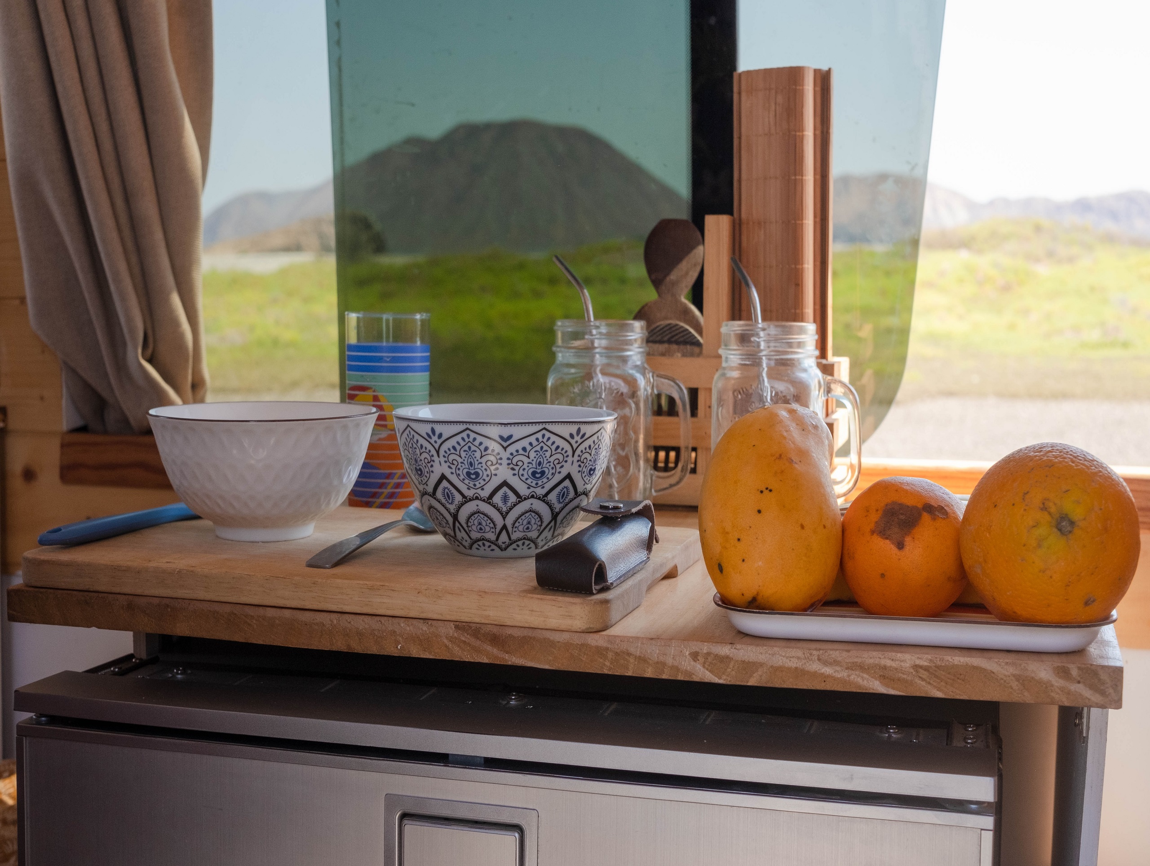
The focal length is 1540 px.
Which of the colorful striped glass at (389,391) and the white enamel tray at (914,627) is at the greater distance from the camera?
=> the colorful striped glass
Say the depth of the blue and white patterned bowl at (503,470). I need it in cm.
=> It's roughly 86.8 cm from the lens.
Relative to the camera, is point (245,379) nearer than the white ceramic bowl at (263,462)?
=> no
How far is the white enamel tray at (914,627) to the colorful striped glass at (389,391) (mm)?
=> Best guess: 484 mm.
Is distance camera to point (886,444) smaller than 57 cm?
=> no
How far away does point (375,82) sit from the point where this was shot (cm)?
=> I'd say 138.1 cm.
